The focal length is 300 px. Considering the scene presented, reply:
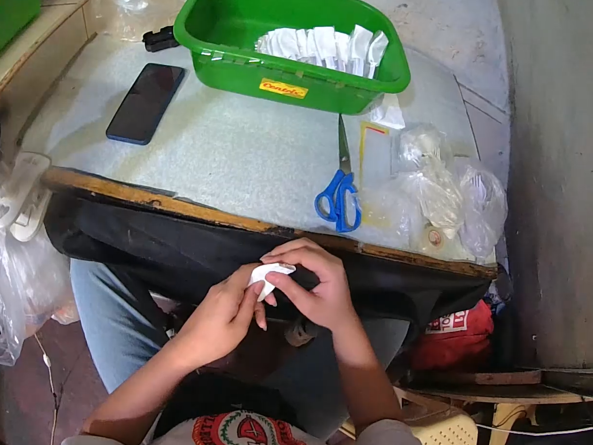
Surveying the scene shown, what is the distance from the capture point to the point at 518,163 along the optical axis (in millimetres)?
843

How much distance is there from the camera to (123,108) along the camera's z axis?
46.2 cm

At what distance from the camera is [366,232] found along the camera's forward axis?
17.35 inches

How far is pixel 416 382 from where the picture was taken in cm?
102.6

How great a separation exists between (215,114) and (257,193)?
15.5 centimetres

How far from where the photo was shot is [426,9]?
56.4 centimetres

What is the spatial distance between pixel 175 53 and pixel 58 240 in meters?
0.42

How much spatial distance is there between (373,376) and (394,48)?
548mm

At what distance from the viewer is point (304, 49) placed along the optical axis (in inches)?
18.57

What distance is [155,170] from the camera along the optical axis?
1.271 ft

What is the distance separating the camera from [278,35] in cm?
46.0

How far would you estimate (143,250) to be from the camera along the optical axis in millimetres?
473

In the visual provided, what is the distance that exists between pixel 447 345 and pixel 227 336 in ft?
3.66

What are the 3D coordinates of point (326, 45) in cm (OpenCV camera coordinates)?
(5.4, -31.4, 45.9)

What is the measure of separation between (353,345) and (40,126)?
605 millimetres

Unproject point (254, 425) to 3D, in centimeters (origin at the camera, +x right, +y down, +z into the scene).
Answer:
(-4.9, 24.3, 29.2)

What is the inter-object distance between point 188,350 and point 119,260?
0.31 metres

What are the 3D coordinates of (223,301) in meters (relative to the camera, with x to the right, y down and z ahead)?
(-0.078, 0.084, 0.303)

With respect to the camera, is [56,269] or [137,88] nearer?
[56,269]
